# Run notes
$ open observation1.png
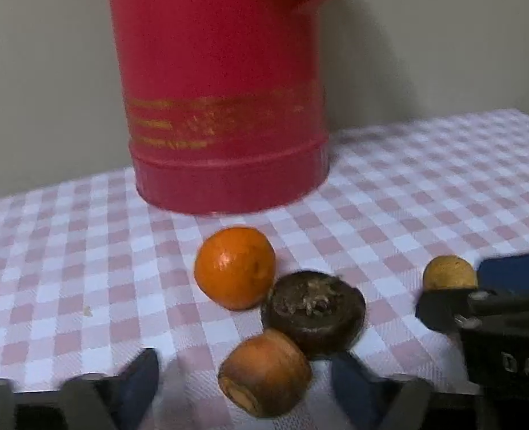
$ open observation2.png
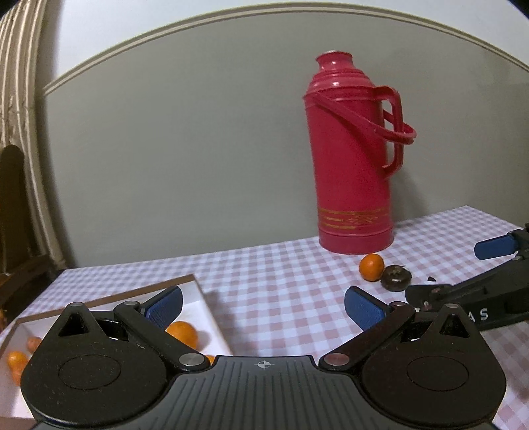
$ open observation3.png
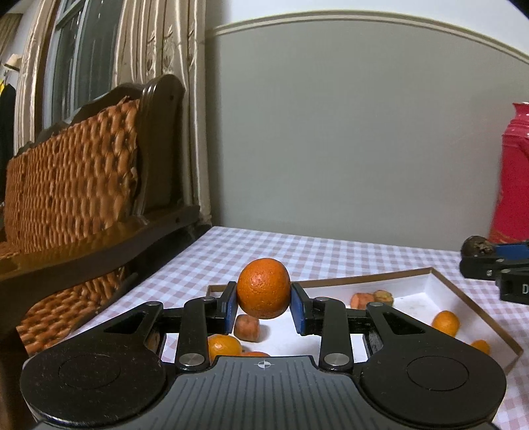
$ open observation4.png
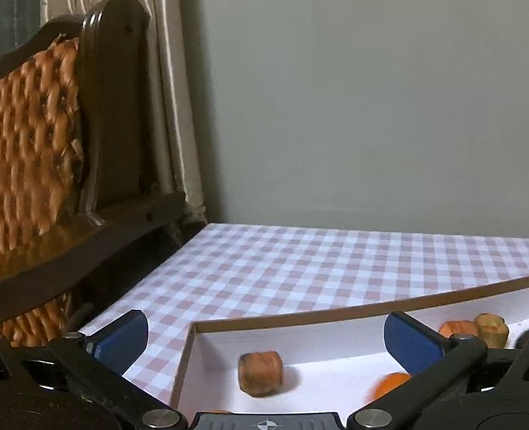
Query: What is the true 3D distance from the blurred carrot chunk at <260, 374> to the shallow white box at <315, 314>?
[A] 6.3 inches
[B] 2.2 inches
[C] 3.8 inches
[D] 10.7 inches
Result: B
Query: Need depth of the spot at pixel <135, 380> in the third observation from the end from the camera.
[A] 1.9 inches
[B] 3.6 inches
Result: A
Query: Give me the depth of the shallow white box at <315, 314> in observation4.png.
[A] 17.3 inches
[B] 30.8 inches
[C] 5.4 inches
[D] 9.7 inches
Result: D
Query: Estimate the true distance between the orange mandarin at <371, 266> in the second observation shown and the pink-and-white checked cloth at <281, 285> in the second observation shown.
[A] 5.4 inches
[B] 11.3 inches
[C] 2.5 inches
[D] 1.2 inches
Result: A
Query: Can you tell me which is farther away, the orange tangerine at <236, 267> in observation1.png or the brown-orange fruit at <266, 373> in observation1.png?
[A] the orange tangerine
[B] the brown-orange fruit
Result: A
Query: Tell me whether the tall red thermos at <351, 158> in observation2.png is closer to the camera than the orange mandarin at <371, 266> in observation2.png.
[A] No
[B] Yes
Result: A
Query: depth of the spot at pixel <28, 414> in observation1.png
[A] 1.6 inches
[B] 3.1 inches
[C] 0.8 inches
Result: B
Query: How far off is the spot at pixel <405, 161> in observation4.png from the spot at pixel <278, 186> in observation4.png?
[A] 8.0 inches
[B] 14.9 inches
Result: A
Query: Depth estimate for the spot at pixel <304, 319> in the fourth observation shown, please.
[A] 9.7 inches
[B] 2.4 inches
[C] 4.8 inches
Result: A
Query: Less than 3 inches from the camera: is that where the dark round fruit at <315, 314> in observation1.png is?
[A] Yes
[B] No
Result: B
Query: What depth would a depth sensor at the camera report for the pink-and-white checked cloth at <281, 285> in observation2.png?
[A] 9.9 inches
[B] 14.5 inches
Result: B
